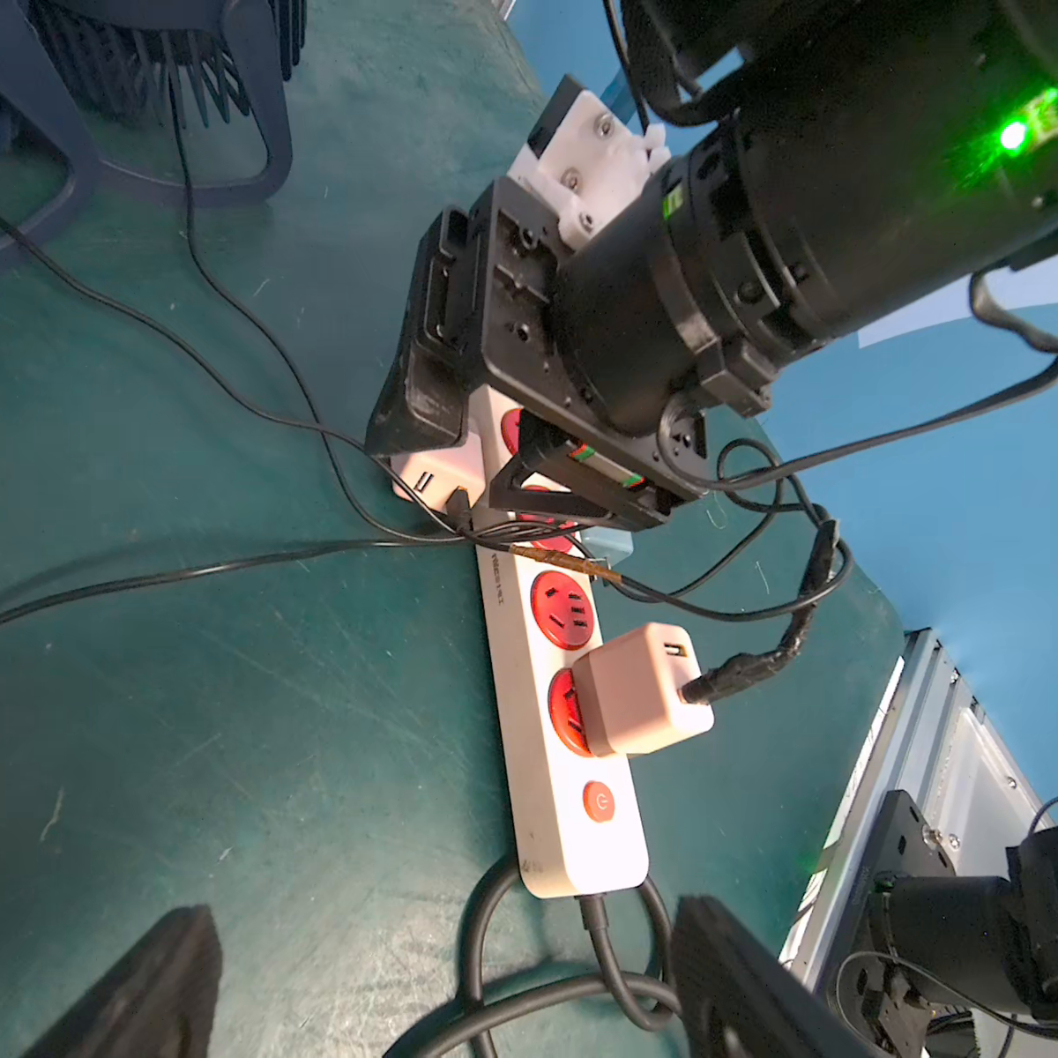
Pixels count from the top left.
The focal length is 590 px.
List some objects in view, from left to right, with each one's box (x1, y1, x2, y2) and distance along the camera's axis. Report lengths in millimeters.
black plastic object: [31, 0, 306, 206]; 241 mm
white power strip: [470, 387, 649, 898]; 232 mm
orange round object: [548, 668, 592, 757]; 250 mm
orange round object: [583, 781, 616, 823]; 240 mm

